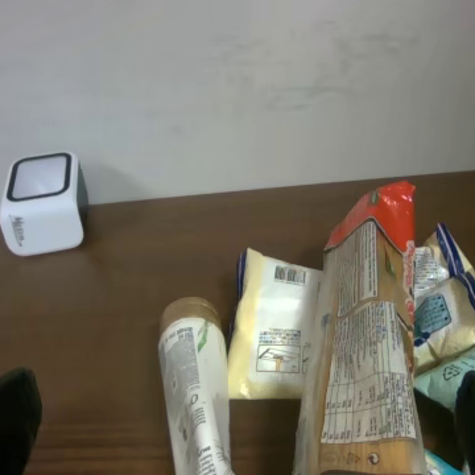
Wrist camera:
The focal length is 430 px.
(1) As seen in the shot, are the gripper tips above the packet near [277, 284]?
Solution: No.
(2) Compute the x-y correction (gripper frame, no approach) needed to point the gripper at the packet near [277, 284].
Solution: Move the gripper 0.9 inches to the right and 4.1 inches down.
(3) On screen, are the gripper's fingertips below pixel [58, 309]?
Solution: Yes.
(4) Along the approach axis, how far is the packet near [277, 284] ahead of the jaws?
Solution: Roughly 8.8 inches.
